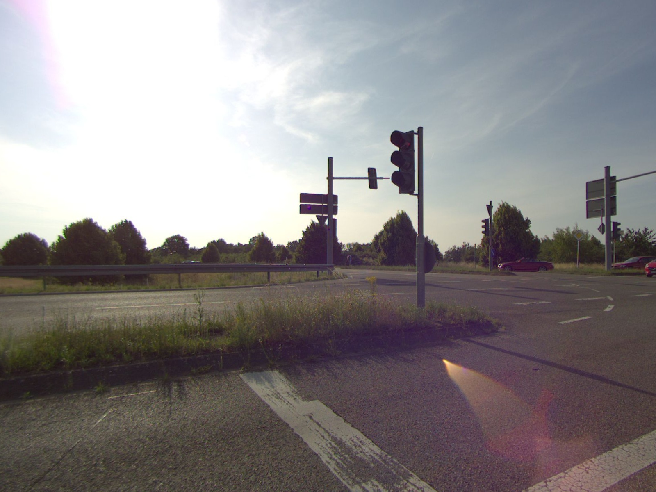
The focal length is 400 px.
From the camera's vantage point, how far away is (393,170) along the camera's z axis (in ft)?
24.7

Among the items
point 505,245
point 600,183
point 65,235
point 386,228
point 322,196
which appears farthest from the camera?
point 386,228

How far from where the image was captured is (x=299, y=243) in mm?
66892

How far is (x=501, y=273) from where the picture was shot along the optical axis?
76.5 ft

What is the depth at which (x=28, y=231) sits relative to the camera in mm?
74430

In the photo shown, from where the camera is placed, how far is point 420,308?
717cm

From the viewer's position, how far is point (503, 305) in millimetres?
10118

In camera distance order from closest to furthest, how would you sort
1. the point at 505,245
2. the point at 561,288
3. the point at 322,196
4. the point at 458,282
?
the point at 561,288
the point at 458,282
the point at 322,196
the point at 505,245

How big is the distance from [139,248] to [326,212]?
39.1 metres

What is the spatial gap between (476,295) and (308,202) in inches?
616

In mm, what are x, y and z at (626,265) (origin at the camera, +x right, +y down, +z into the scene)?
(22331, 1372, 28996)

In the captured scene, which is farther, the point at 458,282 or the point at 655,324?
the point at 458,282

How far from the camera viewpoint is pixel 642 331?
7094mm

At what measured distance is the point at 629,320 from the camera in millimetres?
8245

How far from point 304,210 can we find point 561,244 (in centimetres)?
4949

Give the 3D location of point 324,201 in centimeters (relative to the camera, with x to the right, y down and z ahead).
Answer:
(-20, -274, 2617)

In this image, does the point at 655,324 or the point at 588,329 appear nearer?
the point at 588,329

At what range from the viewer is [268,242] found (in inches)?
3074

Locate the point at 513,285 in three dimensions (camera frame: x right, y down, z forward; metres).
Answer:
(7.41, 1.52, 15.74)

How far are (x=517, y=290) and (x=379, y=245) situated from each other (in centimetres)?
4295

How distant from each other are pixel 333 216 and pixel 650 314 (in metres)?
19.1

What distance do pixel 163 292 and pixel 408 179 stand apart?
844 cm

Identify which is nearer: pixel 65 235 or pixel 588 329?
pixel 588 329
